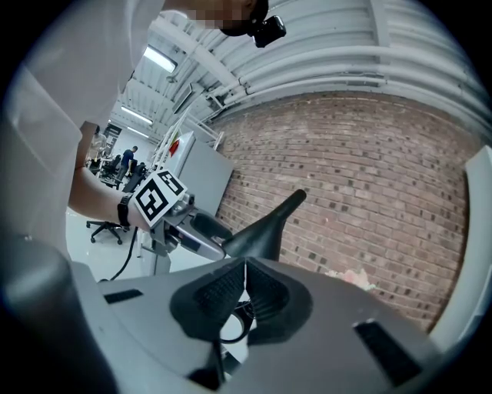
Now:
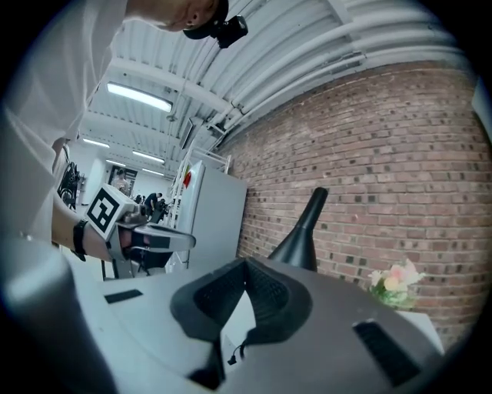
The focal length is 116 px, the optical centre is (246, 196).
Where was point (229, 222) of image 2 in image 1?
[208, 198]
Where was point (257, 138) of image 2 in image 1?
[254, 122]
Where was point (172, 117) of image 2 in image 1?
[172, 78]
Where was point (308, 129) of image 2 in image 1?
[306, 129]
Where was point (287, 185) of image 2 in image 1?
[271, 175]
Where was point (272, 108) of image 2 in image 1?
[278, 96]
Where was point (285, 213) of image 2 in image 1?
[264, 201]
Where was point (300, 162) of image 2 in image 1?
[289, 157]
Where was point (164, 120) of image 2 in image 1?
[163, 80]
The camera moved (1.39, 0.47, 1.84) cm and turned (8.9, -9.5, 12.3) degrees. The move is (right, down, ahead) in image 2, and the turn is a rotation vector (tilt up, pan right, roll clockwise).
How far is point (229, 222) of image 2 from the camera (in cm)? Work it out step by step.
Match in image 1: (208, 198)
Lens distortion: small
With the camera's turn undone = (208, 198) rotated by (-8.9, 9.5, -12.3) degrees = (231, 222)
Parallax in x = 231 - 229 = 2 px, too small to triangulate
Estimated depth ~ 108.5 cm
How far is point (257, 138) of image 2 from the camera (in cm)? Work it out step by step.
Match in image 1: (254, 122)
Lens distortion: too large to triangulate
Estimated depth ~ 141.6 cm
